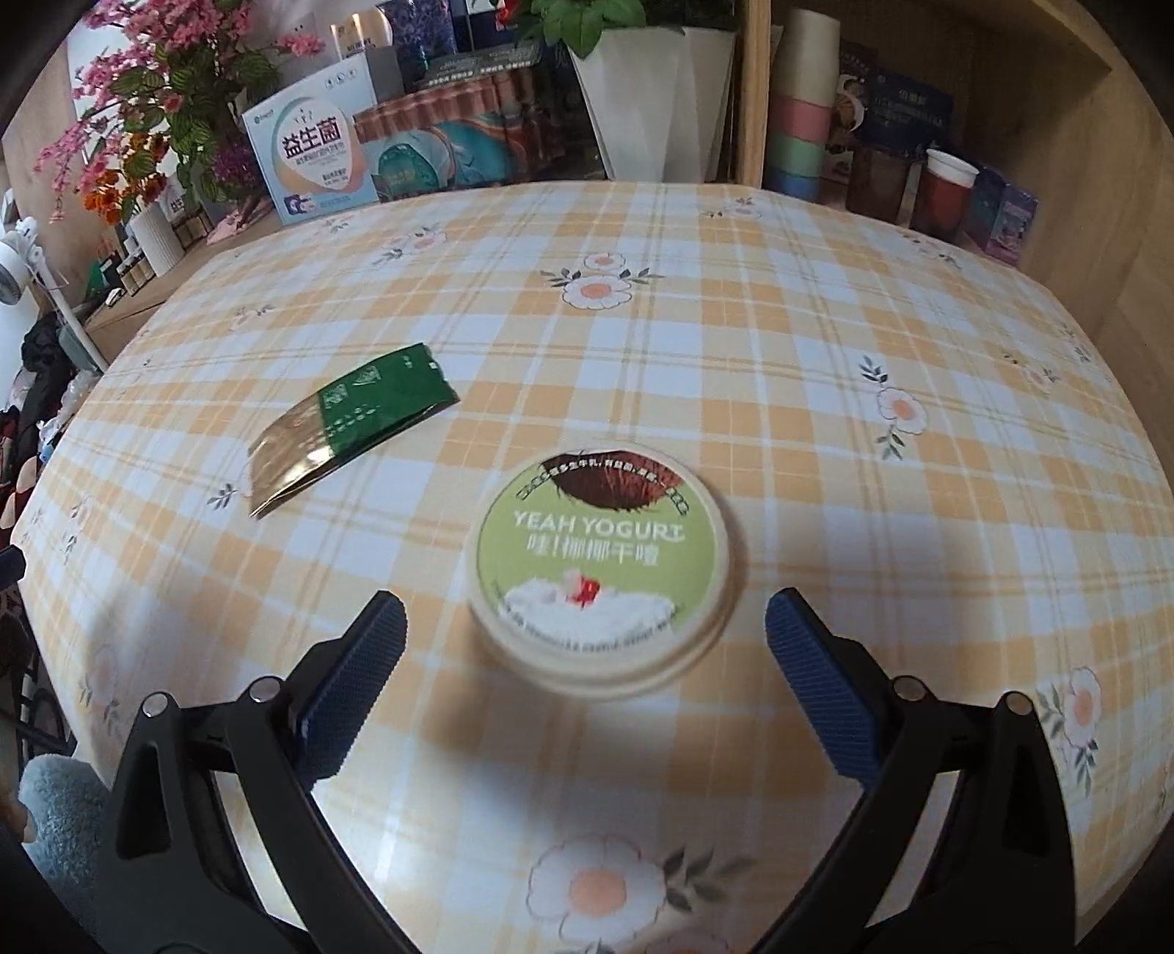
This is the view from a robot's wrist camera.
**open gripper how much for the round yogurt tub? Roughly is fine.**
About 77 millimeters

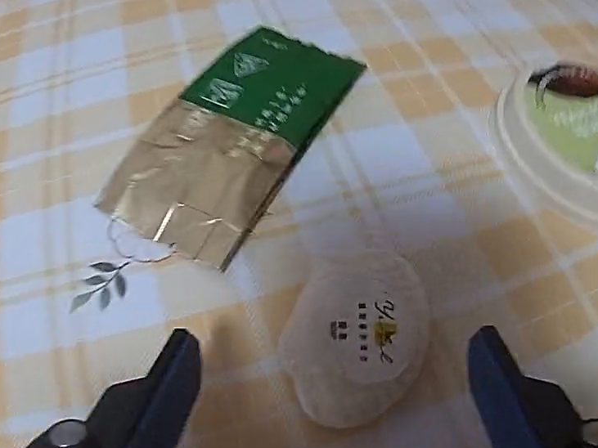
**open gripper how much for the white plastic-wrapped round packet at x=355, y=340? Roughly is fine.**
About 38 millimeters

